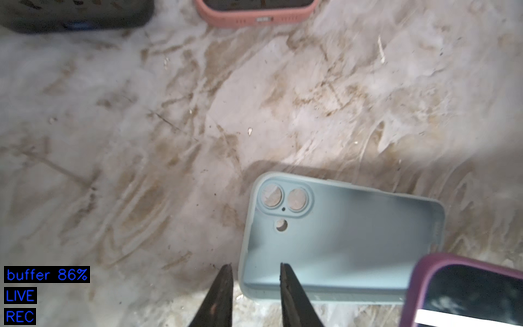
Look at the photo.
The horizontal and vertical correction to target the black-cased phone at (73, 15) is 8.7 centimetres to the left and 11.1 centimetres up.
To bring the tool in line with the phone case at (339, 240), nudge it right.
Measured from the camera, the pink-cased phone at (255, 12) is 10.4 centimetres away.
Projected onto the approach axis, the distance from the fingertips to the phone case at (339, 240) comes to 3.5 centimetres.
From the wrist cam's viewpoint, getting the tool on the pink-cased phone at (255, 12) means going up.
